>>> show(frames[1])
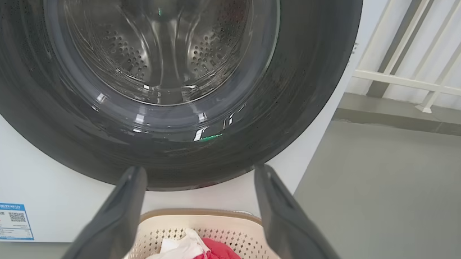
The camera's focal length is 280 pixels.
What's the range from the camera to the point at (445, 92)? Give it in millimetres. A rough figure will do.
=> The depth is 1606 mm.
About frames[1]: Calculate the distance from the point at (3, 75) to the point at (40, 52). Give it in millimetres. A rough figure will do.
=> It's about 52 mm.
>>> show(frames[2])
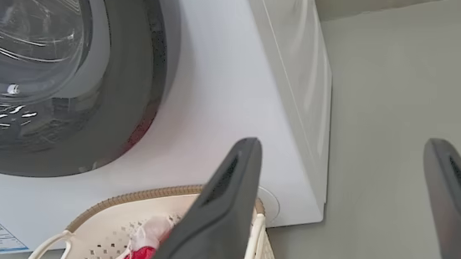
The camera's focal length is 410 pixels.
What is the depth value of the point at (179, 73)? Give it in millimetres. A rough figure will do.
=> Looks like 477 mm.
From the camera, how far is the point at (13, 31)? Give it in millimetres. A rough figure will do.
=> About 542 mm from the camera.
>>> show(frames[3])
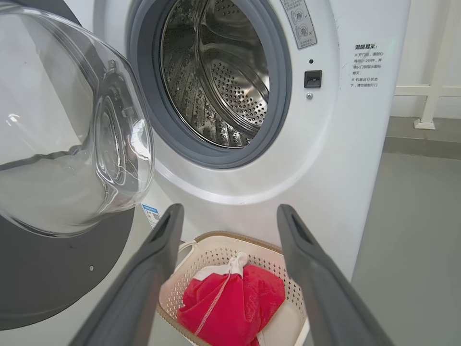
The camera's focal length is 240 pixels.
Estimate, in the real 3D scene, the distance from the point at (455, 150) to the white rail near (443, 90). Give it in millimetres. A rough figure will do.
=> Around 223 mm, point to point.
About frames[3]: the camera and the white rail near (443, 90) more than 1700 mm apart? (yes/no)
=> No.
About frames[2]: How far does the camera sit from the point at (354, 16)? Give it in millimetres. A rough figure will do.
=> Its depth is about 1086 mm.
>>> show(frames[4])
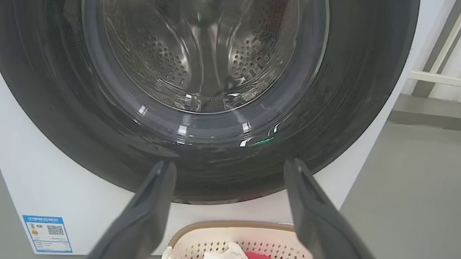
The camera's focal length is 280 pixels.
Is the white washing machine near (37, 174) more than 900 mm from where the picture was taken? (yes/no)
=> No.
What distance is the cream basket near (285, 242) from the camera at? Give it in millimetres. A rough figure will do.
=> It's roughly 520 mm from the lens.
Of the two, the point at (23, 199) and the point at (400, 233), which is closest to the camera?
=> the point at (23, 199)
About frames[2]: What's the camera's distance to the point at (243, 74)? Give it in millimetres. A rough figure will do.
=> The point at (243, 74) sits about 458 mm away.
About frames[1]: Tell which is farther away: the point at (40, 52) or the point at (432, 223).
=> That's the point at (432, 223).
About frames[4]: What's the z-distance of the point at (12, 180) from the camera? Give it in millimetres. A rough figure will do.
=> The point at (12, 180) sits about 419 mm away.
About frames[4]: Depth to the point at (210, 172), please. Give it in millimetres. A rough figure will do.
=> Around 408 mm.
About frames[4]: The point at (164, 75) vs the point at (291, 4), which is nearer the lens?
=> Pretty sure it's the point at (291, 4).
